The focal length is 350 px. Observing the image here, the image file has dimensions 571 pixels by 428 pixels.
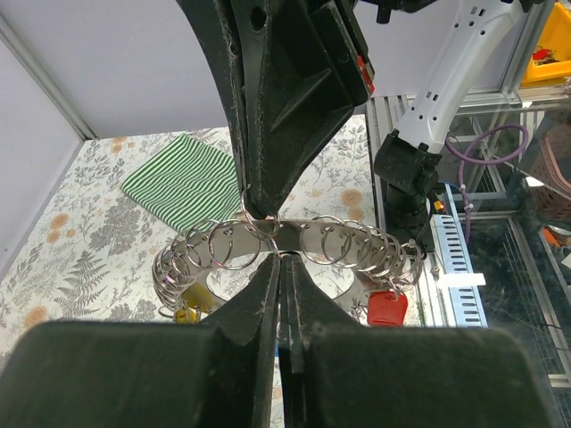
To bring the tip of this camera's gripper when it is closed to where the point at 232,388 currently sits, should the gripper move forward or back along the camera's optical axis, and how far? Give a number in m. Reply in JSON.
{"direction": "back", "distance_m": 0.105}

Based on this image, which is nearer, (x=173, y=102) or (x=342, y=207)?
(x=342, y=207)

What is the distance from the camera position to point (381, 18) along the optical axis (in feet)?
0.899

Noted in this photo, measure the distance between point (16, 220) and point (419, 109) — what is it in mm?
809

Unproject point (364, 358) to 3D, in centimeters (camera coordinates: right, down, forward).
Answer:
(0.7, 1.3, 3.1)

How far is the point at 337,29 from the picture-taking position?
16.1 centimetres

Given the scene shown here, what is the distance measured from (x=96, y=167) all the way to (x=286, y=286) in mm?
853

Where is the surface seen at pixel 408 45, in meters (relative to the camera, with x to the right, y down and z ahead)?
(0.248, -0.357, 0.707)

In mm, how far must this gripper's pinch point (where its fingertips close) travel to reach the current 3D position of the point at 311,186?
529

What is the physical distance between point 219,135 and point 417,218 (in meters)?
0.485

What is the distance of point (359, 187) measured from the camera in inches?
25.61

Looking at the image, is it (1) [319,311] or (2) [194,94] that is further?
(2) [194,94]

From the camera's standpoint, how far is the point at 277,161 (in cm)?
15.0

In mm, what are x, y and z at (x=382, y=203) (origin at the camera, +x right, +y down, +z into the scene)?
(168, -26, 614)

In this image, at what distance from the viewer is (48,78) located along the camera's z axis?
2.612ft

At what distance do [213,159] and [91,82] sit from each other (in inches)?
14.48

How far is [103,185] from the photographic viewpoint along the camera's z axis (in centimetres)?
77.0

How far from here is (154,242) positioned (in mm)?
648

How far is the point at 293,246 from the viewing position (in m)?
0.159

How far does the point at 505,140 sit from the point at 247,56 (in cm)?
68.6

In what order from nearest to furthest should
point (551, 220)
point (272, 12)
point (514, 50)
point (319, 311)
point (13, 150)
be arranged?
point (319, 311) → point (272, 12) → point (551, 220) → point (514, 50) → point (13, 150)

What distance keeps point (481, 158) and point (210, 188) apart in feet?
1.726

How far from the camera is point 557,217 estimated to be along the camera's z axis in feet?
1.804

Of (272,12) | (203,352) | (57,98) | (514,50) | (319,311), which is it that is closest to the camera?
(203,352)

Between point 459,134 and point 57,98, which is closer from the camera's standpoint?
point 459,134

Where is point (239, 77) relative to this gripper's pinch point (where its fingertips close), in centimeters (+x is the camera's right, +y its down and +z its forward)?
(-1.7, -8.0, 0.1)

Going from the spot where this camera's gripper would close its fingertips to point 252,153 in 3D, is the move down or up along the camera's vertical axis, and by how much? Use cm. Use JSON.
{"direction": "up", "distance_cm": 4.6}
